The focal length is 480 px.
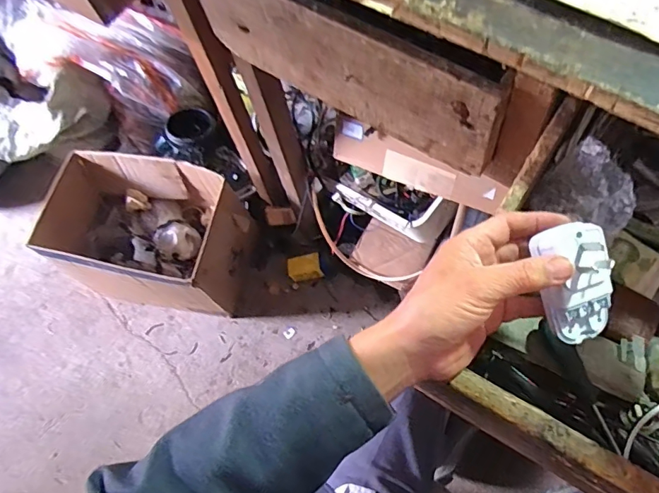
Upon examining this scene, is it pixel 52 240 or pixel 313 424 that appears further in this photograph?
pixel 52 240

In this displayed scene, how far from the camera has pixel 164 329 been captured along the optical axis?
1162 millimetres

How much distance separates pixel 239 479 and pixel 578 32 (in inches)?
16.25

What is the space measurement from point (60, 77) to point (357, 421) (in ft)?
3.83

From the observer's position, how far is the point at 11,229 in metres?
1.40

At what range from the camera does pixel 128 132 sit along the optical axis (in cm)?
132.2

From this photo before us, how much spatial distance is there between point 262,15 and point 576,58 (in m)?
0.36

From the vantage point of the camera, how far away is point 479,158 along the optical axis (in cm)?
52.2

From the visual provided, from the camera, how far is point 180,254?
1148 mm

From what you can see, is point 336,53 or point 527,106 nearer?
point 527,106

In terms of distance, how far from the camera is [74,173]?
3.520ft

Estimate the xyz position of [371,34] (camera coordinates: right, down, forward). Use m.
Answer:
(0.044, -0.209, 0.490)

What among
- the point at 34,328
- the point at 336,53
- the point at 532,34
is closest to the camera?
the point at 532,34

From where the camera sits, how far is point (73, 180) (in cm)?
108.4

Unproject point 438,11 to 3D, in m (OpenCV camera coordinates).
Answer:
(0.090, -0.188, 0.393)

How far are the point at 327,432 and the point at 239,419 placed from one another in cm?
6.1

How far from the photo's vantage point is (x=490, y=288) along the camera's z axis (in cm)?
30.0

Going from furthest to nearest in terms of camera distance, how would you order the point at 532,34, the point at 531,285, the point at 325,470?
the point at 532,34, the point at 325,470, the point at 531,285

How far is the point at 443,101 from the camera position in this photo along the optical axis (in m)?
0.49

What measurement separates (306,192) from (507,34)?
0.66 metres

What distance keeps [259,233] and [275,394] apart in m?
0.93

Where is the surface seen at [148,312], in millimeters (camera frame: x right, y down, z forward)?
(-424, 164, 1193)

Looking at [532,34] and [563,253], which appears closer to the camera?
[563,253]
